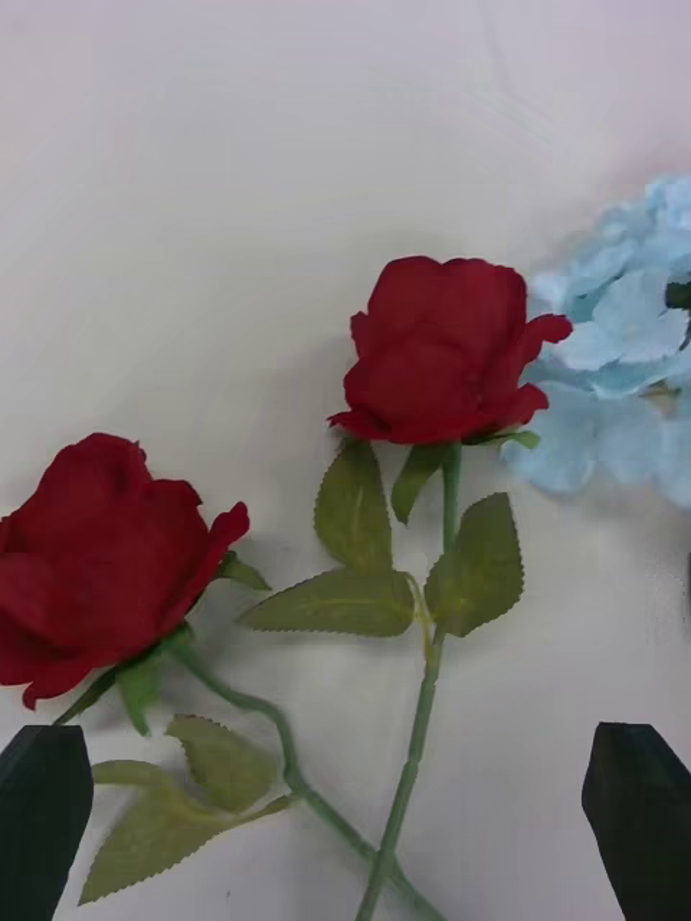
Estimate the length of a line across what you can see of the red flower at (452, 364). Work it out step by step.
Actual size ≈ 6.1 cm
Opposite edges: (436, 441), (475, 259)
Size in the image = √((475 − 436)² + (441 − 259)²) = 186 px
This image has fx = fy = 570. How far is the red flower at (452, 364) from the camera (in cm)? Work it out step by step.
Distance from the camera = focal length × actual size / size in the image = 570 × 6.1 / 186 = 18.7 cm
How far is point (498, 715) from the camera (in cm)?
24.8
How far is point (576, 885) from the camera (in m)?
0.249
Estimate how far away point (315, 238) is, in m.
0.251
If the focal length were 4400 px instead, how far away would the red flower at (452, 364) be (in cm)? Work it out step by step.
Distance from the camera = focal length × actual size / size in the image = 4400 × 6.1 / 186 = 144.3 cm
